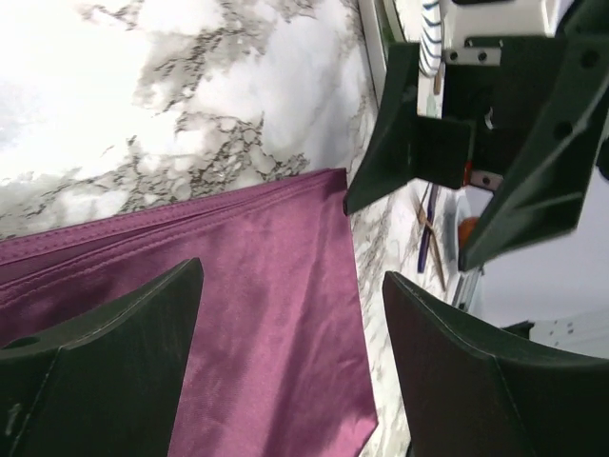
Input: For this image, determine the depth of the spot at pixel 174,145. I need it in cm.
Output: 18.3 cm
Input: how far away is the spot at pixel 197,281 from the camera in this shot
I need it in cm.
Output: 14.6 cm
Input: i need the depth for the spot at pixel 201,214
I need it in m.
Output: 0.194 m
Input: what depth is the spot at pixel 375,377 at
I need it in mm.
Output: 375 mm
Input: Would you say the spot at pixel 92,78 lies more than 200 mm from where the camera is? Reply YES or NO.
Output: NO
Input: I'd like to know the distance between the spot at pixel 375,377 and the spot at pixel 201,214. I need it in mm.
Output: 268 mm
